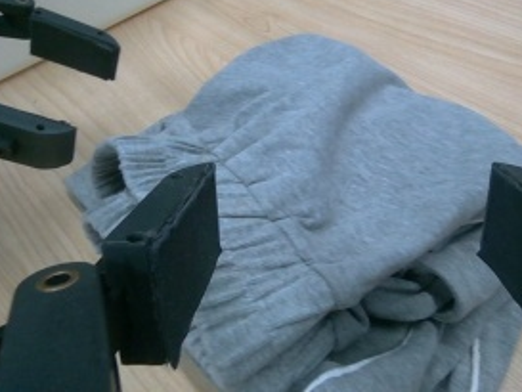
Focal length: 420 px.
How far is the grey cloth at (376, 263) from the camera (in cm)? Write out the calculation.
True span ~ 19.4 cm
Edges: (125, 135), (516, 335)
Apparent span = sqrt((516 - 125)**2 + (335 - 135)**2) = 439 px
Depth = focal length * true span / apparent span = 420 * 19.4 / 439 = 18.6 cm
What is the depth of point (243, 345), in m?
0.138
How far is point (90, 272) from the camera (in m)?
0.064
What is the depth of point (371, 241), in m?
0.159
